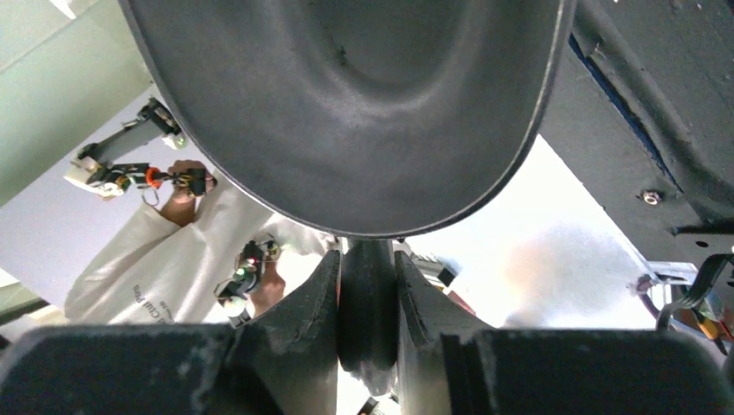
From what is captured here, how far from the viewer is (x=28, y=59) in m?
1.242

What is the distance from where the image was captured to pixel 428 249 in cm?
65.8

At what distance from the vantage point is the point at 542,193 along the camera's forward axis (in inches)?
12.35

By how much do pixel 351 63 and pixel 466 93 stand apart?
0.117ft

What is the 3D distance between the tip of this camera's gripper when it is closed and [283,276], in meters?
0.814

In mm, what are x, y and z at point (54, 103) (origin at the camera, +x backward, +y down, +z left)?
(-1418, -405, 1217)

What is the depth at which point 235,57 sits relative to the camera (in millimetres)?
94

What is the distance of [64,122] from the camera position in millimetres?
1509

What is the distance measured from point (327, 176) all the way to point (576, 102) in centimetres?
18.7

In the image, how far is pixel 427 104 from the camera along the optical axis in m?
0.098

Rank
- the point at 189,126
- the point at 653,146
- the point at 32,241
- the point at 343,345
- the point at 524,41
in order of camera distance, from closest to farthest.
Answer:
the point at 524,41 → the point at 189,126 → the point at 343,345 → the point at 653,146 → the point at 32,241

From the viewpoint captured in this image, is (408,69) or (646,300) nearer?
(408,69)

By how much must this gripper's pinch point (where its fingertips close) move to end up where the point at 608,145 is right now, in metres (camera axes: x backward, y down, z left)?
(-0.078, -0.056, -0.148)

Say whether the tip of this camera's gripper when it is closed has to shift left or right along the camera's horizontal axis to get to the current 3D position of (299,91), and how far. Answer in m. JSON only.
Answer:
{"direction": "left", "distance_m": 0.019}

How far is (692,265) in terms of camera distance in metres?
0.257

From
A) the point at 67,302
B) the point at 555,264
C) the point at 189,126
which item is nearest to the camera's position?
the point at 189,126

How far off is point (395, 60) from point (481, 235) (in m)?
0.394

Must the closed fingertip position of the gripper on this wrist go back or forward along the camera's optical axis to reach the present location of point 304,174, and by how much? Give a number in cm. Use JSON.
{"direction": "back", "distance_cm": 5.0}

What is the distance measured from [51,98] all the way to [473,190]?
1.853 m

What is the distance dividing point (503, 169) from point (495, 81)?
0.77 inches

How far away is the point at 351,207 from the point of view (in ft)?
0.307

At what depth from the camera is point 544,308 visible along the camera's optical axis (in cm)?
51.0

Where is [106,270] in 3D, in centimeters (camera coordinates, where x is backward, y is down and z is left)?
(-92.6, 15.6, 66.3)

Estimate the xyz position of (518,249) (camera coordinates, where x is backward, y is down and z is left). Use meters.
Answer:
(-0.424, 0.047, -0.170)

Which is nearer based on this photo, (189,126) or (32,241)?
(189,126)

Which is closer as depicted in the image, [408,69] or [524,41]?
[524,41]

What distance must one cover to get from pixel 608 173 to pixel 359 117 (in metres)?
0.212
